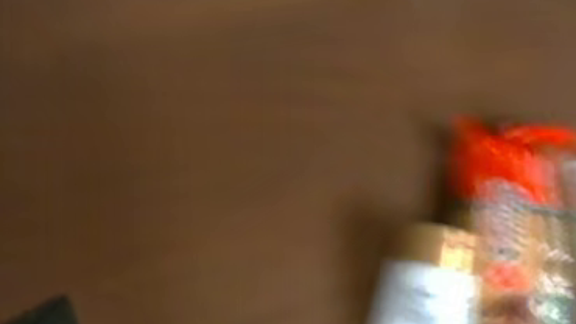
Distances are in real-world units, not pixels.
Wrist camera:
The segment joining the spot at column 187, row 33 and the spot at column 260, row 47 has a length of 5.9 centimetres.
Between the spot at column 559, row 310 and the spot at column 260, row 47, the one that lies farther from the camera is the spot at column 260, row 47.
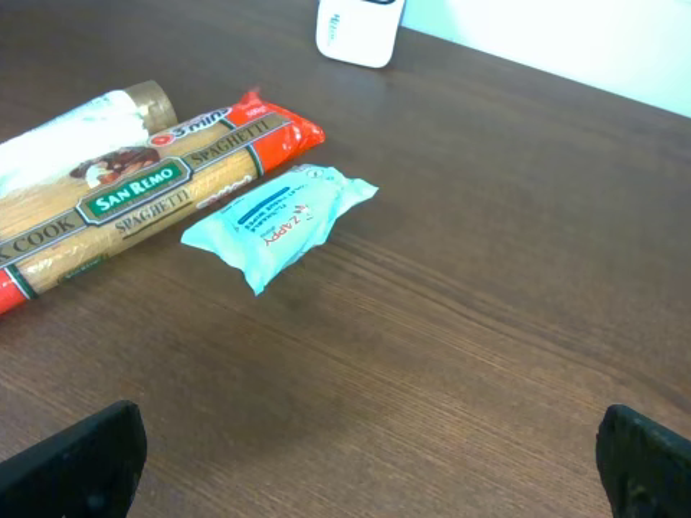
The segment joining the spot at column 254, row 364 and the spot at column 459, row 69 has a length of 45.4 centimetres.
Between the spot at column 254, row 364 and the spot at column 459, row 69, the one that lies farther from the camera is the spot at column 459, row 69.
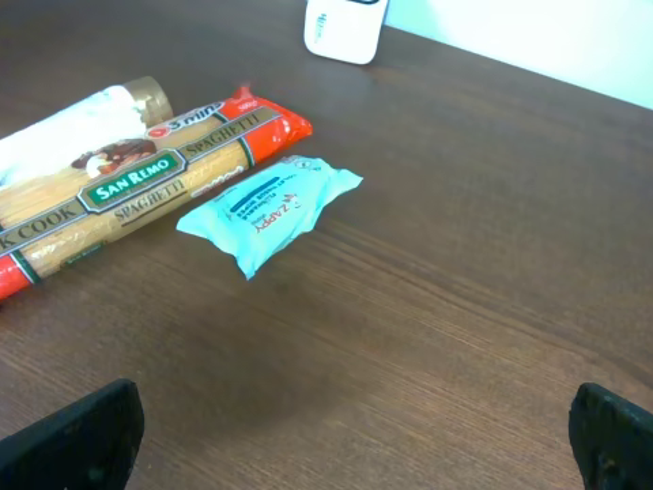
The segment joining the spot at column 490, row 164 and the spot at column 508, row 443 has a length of 27.9 centimetres.
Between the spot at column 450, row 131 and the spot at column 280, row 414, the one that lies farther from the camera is the spot at column 450, row 131.
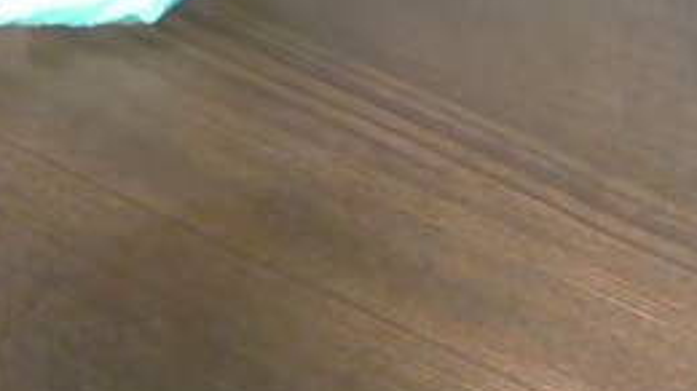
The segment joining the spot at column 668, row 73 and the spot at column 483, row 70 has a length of 8.7 centimetres.
